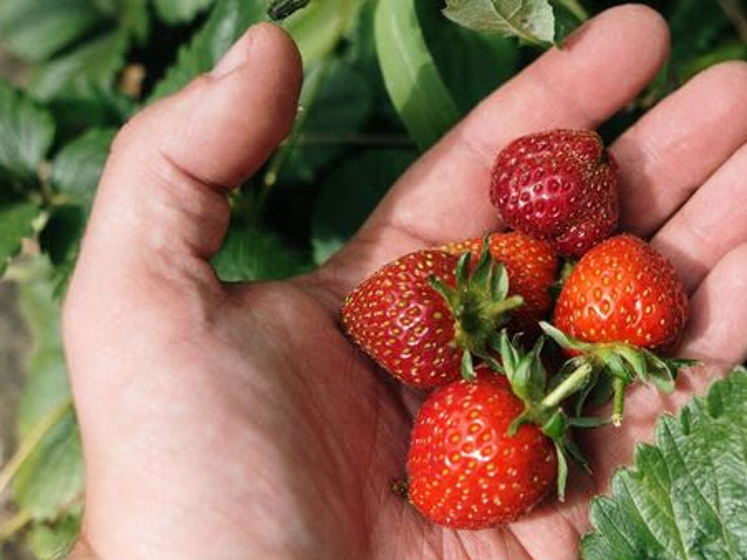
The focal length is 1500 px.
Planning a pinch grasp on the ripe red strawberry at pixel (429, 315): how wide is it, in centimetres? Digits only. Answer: 3.0
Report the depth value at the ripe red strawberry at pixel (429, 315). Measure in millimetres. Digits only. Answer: 335
